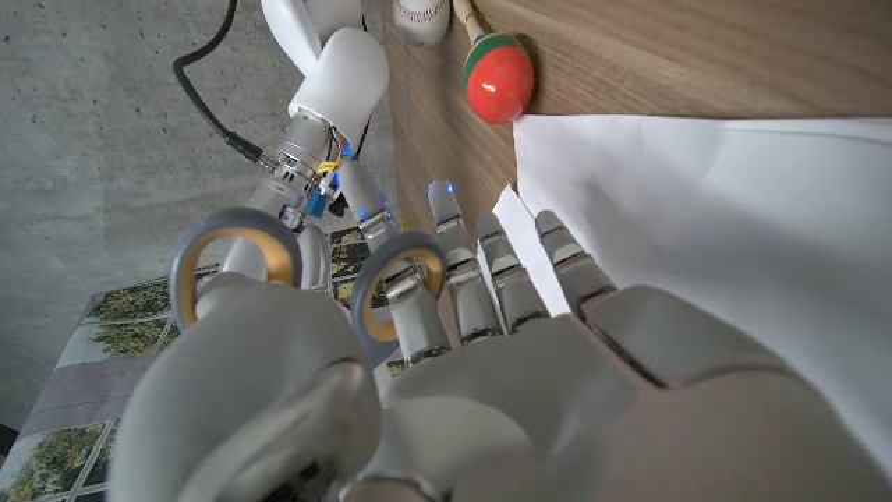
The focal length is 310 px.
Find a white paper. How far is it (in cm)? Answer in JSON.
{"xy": [722, 211], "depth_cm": 14.4}
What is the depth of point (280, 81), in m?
0.754
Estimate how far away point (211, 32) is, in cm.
65.9
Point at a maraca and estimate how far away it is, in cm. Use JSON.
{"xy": [496, 78], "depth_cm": 23.2}
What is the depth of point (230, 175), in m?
0.850
